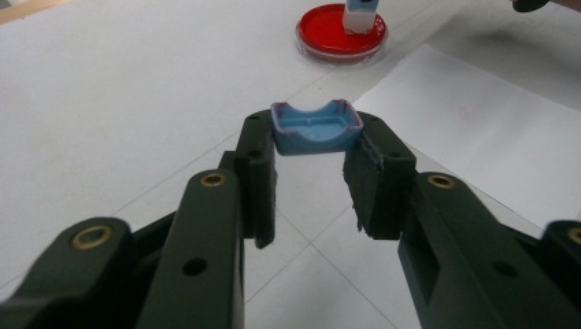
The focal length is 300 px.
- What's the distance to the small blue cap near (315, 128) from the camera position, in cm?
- 11.2 centimeters or so.
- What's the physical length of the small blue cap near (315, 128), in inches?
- It measures roughly 1.2 inches.
